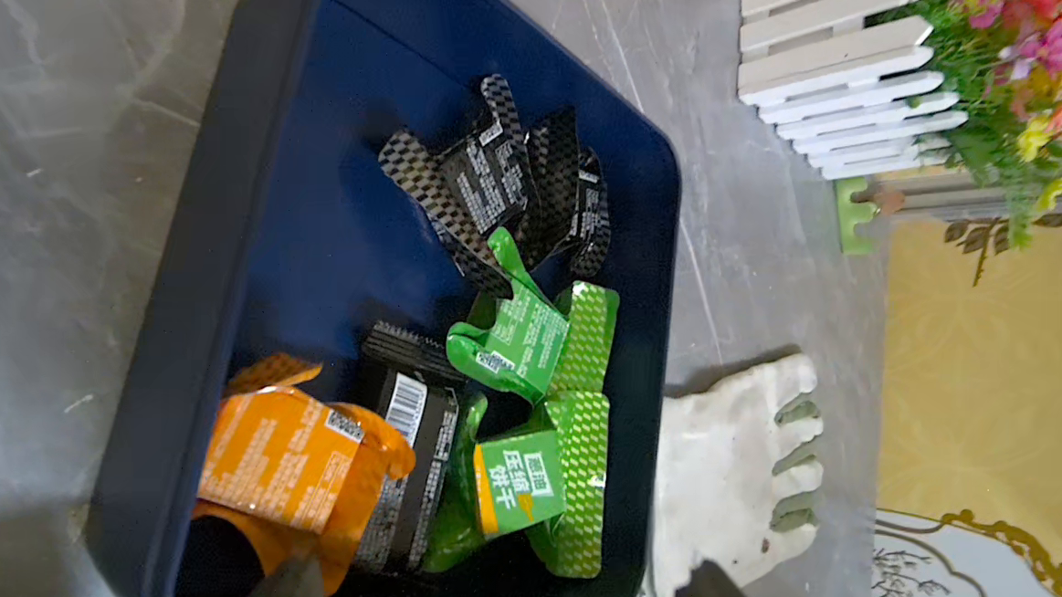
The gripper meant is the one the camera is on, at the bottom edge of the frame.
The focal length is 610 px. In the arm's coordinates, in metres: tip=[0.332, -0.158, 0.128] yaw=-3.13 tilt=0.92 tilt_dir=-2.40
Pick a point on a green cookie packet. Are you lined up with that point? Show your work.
Green cookie packet: at (504, 346)
Spot straight below the gripper: (488, 594)
Error right in the image ≈ 0.110 m
Error up in the image ≈ 0.027 m
Image right, in the arm's axes = (cos(yaw), sin(yaw)) = (cos(-3.13), sin(-3.13)) = (-1.000, -0.012)
Image up, in the arm's axes = (-sin(yaw), cos(yaw)) = (0.012, -1.000)
Move = error right × image right + error up × image up = 0.110 × (-1.000, -0.012) + 0.027 × (0.012, -1.000) = (-0.110, -0.028) m
Goal = tip + move = (0.332, -0.158) + (-0.110, -0.028) = (0.222, -0.186) m
Distance to move = √((-0.110)² + (-0.028)²) = 0.114 m
Lined up (within 0.02 m)? 0.114 ≥ 0.02, so no
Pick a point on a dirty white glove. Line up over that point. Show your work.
Dirty white glove: at (735, 476)
Spot straight below the gripper: (488, 594)
Error right in the image ≈ 0.340 m
Error up in the image ≈ -0.063 m (as if seen from straight overhead; perspective puts the point's pixel above the landing spot)
Image right, in the arm's axes = (cos(yaw), sin(yaw)) = (cos(-3.13), sin(-3.13)) = (-1.000, -0.012)
Image up, in the arm's axes = (-sin(yaw), cos(yaw)) = (0.012, -1.000)
Move = error right × image right + error up × image up = 0.340 × (-1.000, -0.012) + (-0.063) × (0.012, -1.000) = (-0.341, 0.059) m
Goal = tip + move = (0.332, -0.158) + (-0.341, 0.059) = (-0.009, -0.099) m
Distance to move = √((-0.341)² + 0.059²) = 0.346 m
Lined up to begin with (within 0.02 m)? 0.346 ≥ 0.02, so no
